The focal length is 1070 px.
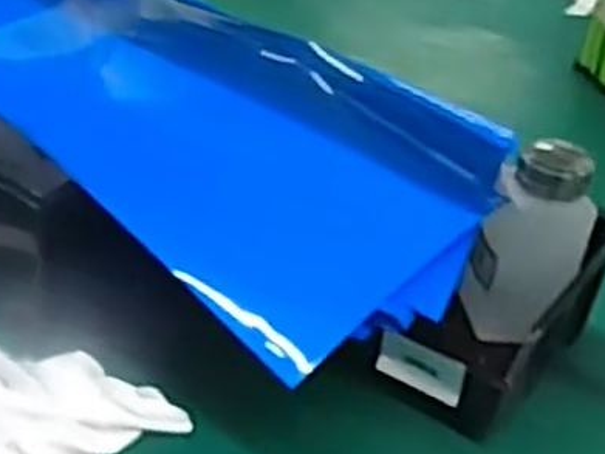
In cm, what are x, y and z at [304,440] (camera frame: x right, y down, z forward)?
(-0.1, 12.1, 62.2)

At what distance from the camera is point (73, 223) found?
59.4 centimetres

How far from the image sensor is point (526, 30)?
1.086m

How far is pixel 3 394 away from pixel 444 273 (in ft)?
0.826

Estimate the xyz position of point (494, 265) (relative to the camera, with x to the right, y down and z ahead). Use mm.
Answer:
(112, 23, 684)

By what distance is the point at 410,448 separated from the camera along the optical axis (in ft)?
2.099

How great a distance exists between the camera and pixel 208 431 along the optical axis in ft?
2.008

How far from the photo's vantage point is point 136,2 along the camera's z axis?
0.799 m

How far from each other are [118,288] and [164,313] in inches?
1.19

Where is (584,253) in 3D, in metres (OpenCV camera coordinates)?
(0.159, 0.014, 0.666)

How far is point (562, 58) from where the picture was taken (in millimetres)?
1052

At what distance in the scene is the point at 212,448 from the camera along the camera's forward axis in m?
0.603

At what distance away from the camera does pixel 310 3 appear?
110.2cm

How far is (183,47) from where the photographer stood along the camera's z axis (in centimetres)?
79.8

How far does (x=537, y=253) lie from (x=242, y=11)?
1.614 ft
